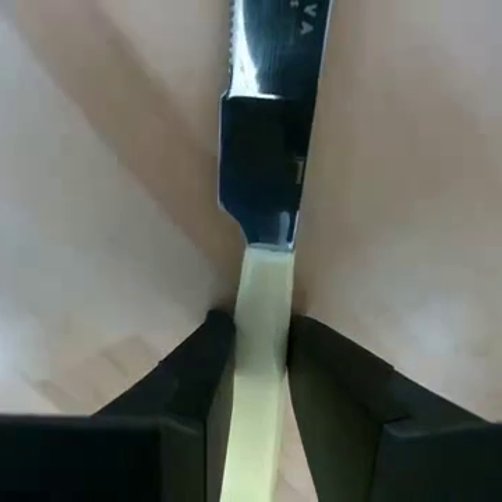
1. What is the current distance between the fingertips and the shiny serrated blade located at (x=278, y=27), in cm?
6.9
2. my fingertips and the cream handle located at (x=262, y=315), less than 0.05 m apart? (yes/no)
yes
